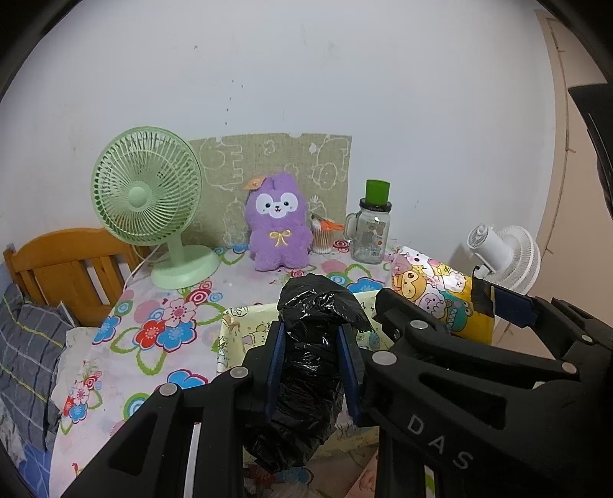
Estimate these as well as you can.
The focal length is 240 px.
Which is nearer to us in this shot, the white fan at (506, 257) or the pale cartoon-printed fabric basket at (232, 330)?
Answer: The pale cartoon-printed fabric basket is nearer the lens.
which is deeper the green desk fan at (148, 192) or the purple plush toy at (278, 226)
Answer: The purple plush toy is more distant.
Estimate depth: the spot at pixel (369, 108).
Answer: Close to 47.5 cm.
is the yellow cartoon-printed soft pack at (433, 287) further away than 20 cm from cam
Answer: no
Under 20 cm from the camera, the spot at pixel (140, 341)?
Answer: no
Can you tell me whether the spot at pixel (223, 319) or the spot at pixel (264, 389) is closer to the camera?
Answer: The spot at pixel (264, 389) is nearer.
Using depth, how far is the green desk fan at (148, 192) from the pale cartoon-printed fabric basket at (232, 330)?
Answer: Straight line: 25.4 cm.
